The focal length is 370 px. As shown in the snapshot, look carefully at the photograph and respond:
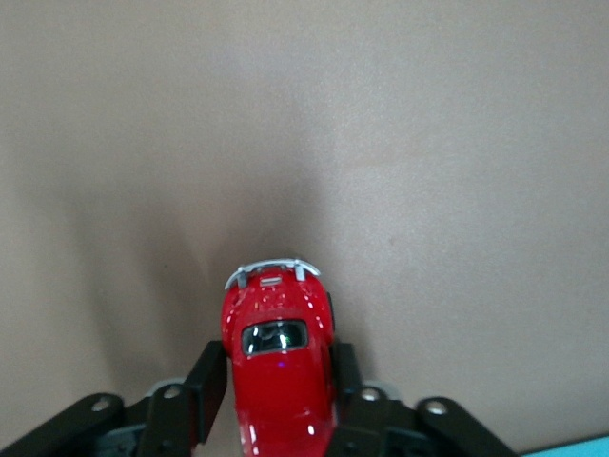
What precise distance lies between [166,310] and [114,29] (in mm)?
118

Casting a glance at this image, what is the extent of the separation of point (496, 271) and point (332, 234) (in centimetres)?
7.6

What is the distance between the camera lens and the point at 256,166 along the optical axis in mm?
155

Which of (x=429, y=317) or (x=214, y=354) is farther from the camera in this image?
(x=429, y=317)

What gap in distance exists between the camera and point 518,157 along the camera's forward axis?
0.159 metres

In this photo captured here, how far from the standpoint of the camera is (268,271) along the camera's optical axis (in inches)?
5.62

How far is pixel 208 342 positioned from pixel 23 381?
0.085m

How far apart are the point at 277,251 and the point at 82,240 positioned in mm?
83

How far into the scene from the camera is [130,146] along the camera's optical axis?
0.152 meters

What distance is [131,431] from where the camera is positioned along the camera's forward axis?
105 mm

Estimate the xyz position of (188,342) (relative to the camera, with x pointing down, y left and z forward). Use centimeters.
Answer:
(4.9, 5.2, 16.1)

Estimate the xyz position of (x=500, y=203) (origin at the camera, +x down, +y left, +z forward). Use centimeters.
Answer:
(-1.2, -8.5, 16.1)

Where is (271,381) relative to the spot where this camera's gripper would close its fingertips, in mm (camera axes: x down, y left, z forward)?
(-7, 2, -35)

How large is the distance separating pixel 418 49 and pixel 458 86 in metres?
0.023

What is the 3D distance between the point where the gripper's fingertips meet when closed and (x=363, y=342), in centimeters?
3.8

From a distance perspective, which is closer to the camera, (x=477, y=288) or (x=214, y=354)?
(x=214, y=354)

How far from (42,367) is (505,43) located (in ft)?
0.799

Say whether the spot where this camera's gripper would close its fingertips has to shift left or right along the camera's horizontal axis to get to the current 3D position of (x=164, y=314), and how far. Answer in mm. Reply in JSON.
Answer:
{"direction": "left", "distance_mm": 51}

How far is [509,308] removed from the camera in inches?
6.54

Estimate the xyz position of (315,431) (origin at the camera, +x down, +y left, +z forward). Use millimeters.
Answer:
(71, -3, 128)

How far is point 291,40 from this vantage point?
5.93 inches

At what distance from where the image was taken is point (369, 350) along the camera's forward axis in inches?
6.51

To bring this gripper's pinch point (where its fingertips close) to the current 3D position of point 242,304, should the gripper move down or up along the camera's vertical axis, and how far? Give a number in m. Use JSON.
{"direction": "up", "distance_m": 0.032}

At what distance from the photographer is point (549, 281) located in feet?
0.544
